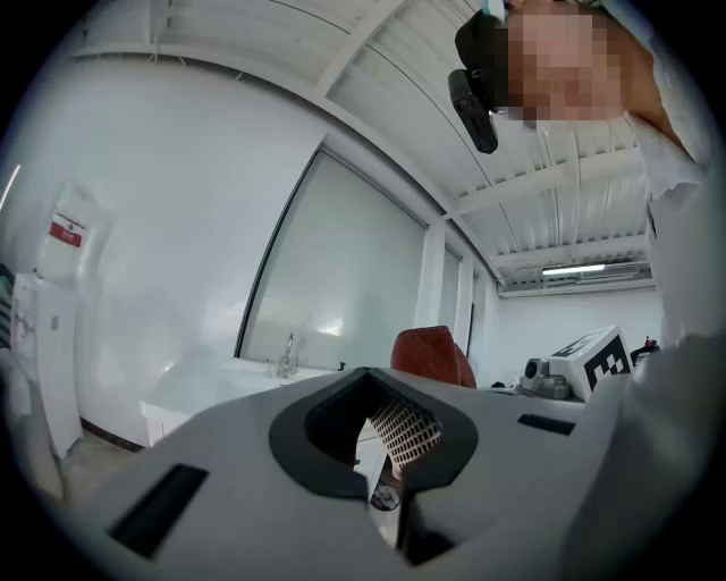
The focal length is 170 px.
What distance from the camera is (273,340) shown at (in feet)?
3.273

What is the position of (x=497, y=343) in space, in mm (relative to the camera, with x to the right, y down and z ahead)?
(3531, 1482, 3774)

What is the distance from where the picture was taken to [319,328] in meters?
1.202

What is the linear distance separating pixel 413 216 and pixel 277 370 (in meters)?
2.127

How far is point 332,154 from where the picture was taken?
135.6cm

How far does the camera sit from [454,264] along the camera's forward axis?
2680 millimetres

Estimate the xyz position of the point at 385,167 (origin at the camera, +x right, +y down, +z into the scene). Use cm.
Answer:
(20.4, -122.9, 152.2)

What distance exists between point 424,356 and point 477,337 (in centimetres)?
365.6

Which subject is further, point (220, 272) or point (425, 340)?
point (220, 272)

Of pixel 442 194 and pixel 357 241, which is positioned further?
pixel 442 194

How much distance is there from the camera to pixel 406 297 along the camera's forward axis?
183.0cm

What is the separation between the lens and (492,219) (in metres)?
2.135

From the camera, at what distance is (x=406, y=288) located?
72.55 inches

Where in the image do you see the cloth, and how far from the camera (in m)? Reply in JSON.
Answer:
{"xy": [431, 351], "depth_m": 0.142}

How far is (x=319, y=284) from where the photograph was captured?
123.6 cm

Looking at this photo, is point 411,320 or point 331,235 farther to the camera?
point 411,320

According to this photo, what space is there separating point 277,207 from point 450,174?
1.906m

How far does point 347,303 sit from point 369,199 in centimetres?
108.1
